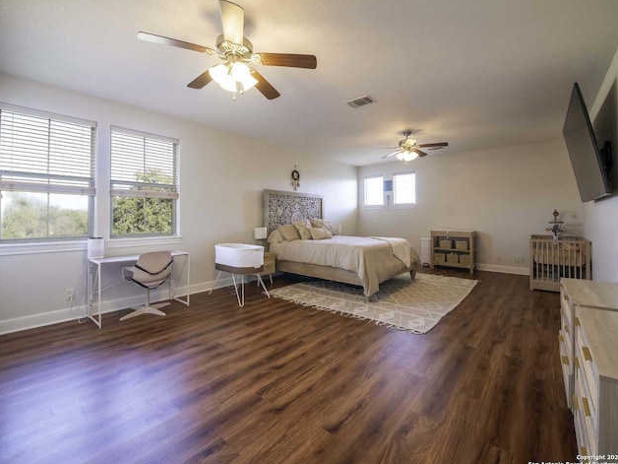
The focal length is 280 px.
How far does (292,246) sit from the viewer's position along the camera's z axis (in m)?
4.88

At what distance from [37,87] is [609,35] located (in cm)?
536

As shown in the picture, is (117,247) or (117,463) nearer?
(117,463)

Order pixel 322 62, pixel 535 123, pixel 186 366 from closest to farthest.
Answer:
pixel 186 366 → pixel 322 62 → pixel 535 123

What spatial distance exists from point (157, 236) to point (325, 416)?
3.38 meters

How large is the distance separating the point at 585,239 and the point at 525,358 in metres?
3.29

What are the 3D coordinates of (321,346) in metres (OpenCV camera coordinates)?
(0.11, 1.04, 2.57)

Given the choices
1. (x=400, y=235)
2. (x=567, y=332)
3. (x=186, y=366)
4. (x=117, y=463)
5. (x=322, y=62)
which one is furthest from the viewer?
(x=400, y=235)

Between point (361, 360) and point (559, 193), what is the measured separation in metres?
5.40

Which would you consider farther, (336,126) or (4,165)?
(336,126)

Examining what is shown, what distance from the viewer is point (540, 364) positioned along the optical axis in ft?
7.35

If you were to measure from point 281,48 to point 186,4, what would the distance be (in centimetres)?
80

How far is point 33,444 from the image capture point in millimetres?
1449

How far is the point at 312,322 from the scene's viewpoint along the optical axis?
124 inches

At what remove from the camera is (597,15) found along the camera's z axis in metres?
2.00

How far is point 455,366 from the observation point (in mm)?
2194

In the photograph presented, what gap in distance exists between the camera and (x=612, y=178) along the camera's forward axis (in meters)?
2.54

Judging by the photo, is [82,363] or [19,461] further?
[82,363]

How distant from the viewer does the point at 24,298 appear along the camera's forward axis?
295 cm

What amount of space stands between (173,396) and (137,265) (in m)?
1.81

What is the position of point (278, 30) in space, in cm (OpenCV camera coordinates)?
(-24, -157, 218)

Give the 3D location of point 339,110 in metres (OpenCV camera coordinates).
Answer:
(0.42, -1.64, 3.80)

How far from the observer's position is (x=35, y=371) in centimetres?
214
